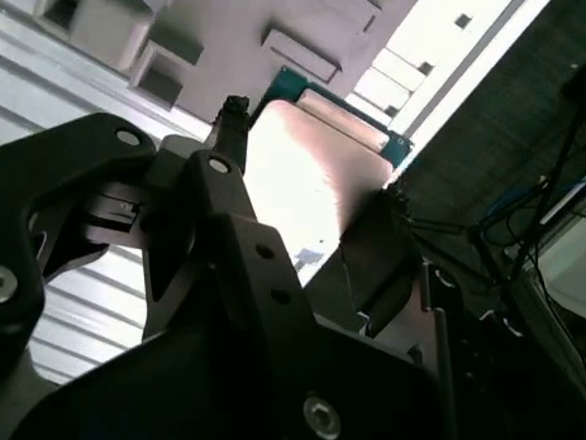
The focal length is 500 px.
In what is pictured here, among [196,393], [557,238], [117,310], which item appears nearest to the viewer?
[196,393]

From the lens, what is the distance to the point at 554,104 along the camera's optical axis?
127.1cm

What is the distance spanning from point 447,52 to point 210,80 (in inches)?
6.80

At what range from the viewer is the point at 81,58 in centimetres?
35.9

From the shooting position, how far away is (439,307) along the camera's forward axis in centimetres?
10.5

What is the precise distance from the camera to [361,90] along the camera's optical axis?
1.244 feet

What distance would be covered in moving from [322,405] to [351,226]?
9.3 centimetres

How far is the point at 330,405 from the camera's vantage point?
0.066 meters

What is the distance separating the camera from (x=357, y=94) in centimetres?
38.2

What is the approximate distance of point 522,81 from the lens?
1238 mm

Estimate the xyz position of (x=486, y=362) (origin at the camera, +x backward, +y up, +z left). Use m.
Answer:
(-0.094, -0.026, -0.035)

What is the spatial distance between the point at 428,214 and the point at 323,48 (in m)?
1.162

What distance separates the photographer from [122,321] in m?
0.511

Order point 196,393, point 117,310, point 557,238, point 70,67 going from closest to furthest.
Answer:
point 196,393, point 70,67, point 117,310, point 557,238

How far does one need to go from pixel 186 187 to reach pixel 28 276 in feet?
0.138

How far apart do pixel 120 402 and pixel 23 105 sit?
0.386 m

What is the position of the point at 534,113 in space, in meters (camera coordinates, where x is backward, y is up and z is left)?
(-1.286, 0.271, -0.610)

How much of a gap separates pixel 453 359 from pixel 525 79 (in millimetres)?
1318

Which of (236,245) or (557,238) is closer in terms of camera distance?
(236,245)

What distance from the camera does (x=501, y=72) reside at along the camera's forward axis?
1.225 meters

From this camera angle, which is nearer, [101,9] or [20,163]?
[20,163]

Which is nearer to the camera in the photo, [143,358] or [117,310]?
[143,358]

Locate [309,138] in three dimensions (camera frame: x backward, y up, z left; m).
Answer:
(-0.137, 0.022, -0.004)
